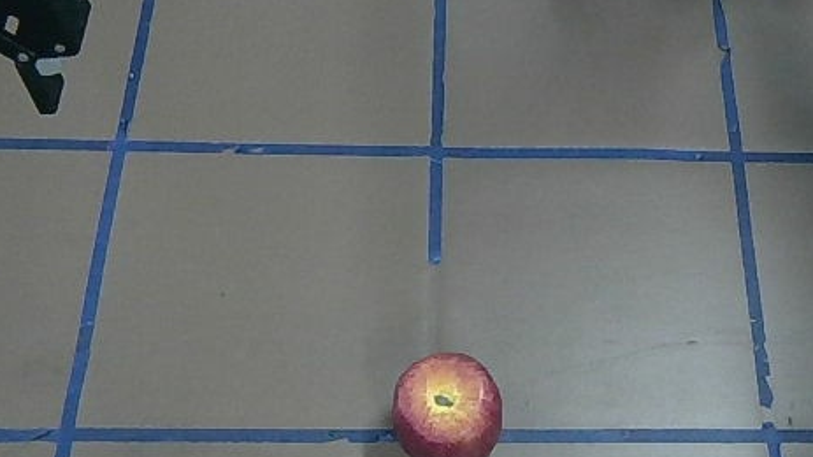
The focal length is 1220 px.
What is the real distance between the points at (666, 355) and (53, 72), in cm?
48.8
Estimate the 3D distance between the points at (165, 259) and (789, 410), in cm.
47.0
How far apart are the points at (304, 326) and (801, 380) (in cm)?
36.4
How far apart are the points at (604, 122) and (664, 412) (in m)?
0.253
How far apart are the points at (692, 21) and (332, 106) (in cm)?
31.5
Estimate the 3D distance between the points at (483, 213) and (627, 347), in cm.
15.5
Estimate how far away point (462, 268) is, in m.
0.920
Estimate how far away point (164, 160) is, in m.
0.953
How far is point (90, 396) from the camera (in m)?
0.858
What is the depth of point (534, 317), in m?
0.900
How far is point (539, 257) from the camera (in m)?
0.932
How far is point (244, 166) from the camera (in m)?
0.956
